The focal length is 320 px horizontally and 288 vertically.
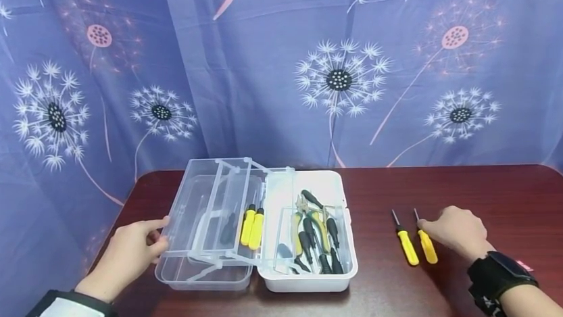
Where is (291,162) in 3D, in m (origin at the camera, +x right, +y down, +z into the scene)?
(0.024, 0.010, 0.760)

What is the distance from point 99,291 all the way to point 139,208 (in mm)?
369

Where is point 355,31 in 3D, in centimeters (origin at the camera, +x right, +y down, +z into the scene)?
(12.2, -23.1, 53.9)

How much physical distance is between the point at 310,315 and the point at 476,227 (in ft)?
0.980

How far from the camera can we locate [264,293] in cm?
53.0

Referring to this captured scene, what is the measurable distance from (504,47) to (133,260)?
2.275 ft

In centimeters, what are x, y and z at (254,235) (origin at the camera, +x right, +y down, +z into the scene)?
(-4.5, 14.2, 53.1)

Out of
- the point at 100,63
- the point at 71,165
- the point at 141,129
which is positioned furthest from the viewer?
the point at 141,129

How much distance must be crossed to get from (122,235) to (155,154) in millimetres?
366

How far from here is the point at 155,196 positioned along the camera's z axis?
2.462ft

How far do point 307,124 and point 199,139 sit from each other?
0.243 metres

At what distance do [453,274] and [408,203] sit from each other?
180 millimetres

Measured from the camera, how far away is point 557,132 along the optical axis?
68.7cm

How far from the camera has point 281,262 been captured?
57.2 cm

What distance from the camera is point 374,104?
650mm

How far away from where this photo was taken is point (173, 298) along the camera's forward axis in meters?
0.535

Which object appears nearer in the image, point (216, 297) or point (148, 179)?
point (216, 297)

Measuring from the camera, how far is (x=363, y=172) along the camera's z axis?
79.5cm

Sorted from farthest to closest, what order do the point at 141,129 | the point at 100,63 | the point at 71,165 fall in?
1. the point at 141,129
2. the point at 100,63
3. the point at 71,165

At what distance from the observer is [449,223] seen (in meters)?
0.499

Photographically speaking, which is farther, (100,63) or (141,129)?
(141,129)

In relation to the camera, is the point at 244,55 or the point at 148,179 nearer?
the point at 244,55

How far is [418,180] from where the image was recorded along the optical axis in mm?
745
